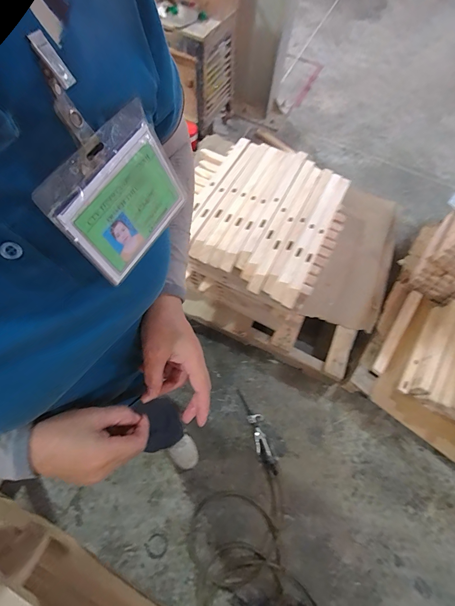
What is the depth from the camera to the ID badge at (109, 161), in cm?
19.7
